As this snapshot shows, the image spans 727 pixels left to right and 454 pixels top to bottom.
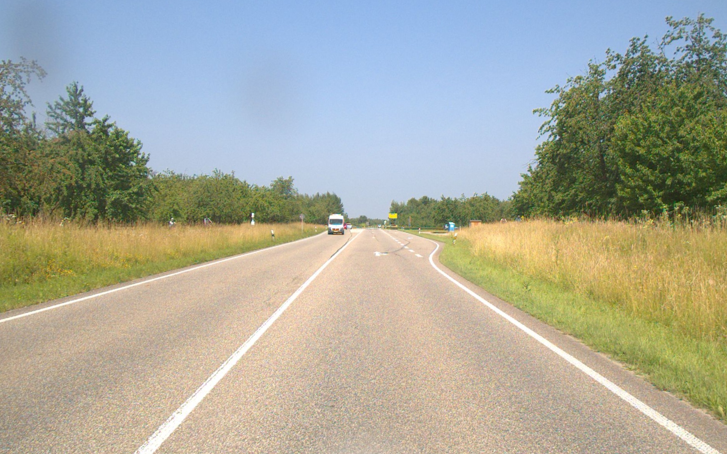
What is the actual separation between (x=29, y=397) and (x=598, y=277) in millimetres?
11552

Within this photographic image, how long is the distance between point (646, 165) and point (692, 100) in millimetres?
3661

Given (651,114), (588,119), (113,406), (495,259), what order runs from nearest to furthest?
1. (113,406)
2. (495,259)
3. (651,114)
4. (588,119)

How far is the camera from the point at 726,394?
19.1 feet

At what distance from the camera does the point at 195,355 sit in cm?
780

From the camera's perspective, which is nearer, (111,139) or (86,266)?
(86,266)

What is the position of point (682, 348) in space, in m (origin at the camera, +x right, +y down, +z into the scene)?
(3.76, 1.37, 7.83)

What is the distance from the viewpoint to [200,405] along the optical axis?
574cm

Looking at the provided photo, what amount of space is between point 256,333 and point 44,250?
38.2 feet

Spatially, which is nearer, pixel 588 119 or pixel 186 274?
pixel 186 274

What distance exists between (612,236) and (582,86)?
25.1m

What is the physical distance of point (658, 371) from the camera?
269 inches

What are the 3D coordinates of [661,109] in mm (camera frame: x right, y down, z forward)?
(14304, -5391, 31909)

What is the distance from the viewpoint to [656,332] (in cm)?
920

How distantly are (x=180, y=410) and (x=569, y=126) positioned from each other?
126 feet

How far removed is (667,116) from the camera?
1219 inches

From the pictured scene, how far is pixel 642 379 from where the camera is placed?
6.77 meters

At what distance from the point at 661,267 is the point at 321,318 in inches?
308

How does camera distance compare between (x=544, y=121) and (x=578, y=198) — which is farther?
(x=578, y=198)

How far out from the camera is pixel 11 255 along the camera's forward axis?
54.5ft

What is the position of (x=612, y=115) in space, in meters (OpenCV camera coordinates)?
(14.76, -6.29, 39.48)

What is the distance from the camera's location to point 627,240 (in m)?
18.2

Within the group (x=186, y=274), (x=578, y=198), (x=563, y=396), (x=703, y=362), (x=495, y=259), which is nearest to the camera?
(x=563, y=396)
